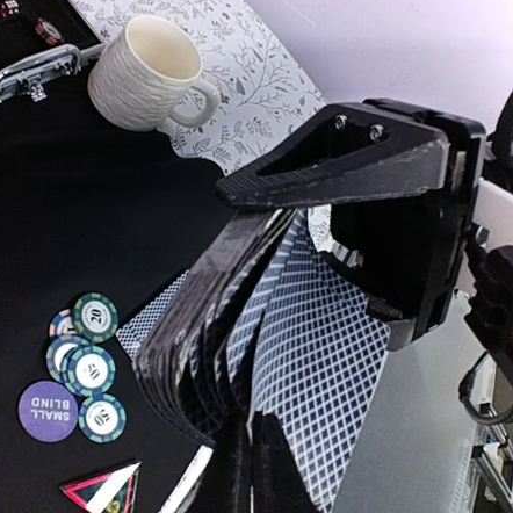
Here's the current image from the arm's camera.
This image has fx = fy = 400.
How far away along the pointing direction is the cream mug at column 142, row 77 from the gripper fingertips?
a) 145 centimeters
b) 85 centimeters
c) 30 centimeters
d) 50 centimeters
c) 30 centimeters
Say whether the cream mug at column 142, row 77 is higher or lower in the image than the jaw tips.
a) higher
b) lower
a) higher
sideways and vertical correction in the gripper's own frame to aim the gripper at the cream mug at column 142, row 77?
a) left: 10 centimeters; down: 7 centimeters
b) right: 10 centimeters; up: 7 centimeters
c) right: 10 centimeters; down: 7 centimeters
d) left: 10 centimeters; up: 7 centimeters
d) left: 10 centimeters; up: 7 centimeters
